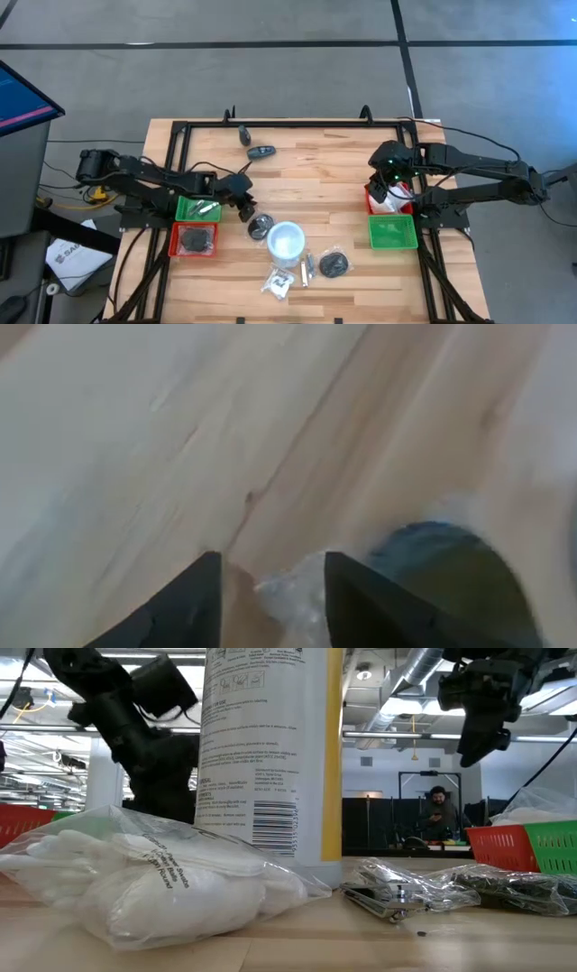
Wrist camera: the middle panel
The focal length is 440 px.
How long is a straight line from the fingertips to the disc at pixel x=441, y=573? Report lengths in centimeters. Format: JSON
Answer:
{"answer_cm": 8.7}
